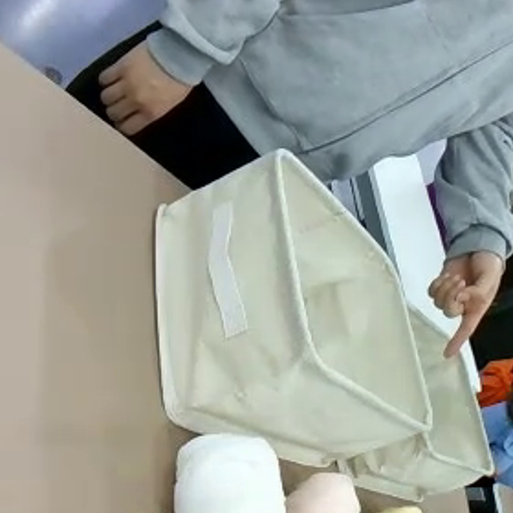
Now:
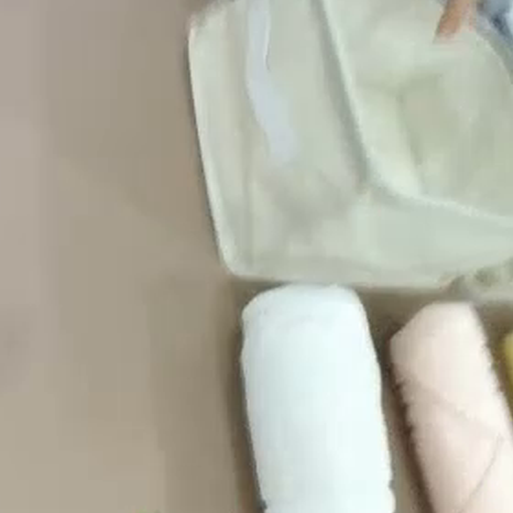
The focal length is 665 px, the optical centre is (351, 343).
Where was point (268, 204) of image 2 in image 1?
[211, 364]
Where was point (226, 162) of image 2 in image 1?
[177, 325]
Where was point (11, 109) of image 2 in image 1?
[25, 235]
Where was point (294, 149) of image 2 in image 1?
[241, 323]
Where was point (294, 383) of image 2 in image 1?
[222, 508]
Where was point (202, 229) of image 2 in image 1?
[150, 376]
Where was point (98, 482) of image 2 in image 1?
out of view
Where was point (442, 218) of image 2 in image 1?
[346, 397]
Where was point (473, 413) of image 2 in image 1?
out of view
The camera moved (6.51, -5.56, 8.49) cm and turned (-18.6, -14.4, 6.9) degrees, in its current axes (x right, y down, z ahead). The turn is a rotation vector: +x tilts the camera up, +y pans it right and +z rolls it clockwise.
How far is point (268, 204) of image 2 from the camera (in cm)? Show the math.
In image 1: (211, 364)
Lens distortion: small
Without the rotation = (211, 364) rotated by (18.6, 14.4, -6.9) degrees = (369, 151)
Disparity in x = 369 - 268 = 101 px
Pixels from centre = 369 - 351 = 18 px
Depth = (focal length * move right - pixels from centre * move ahead) / disparity = (665 * 6.51 - 18 * 8.49) / 101 = (4329.15 - 152.82) / 101 = 4176.33 / 101 = 41.3 cm
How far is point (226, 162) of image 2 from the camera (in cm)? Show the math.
In image 1: (177, 325)
Lens distortion: too large to triangulate
Depth ~ 43.4 cm
